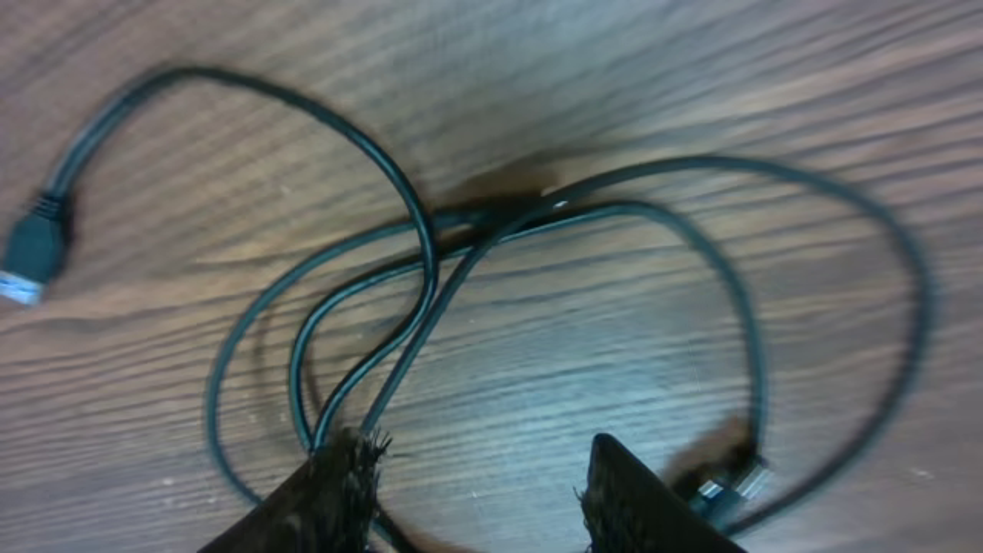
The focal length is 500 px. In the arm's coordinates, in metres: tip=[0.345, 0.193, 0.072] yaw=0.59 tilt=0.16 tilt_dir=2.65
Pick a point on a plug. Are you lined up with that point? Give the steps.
Plug: at (36, 254)
Where the gripper would land: (505, 310)
Error right in the image ≈ -0.169 m
Error up in the image ≈ 0.016 m
Image right, in the arm's axes = (cos(yaw), sin(yaw)) = (cos(0.59), sin(0.59)) = (0.831, 0.556)
Image up, in the arm's axes = (-sin(yaw), cos(yaw)) = (-0.556, 0.831)
Move = error right × image right + error up × image up = -0.169 × (0.831, 0.556) + 0.016 × (-0.556, 0.831) = (-0.149, -0.081) m
Goal = tip + move = (0.345, 0.193) + (-0.149, -0.081) = (0.196, 0.112) m
Distance to move = √((-0.149)² + (-0.081)²) = 0.170 m
Lined up (within 0.02 m)? 0.170 ≥ 0.02, so no
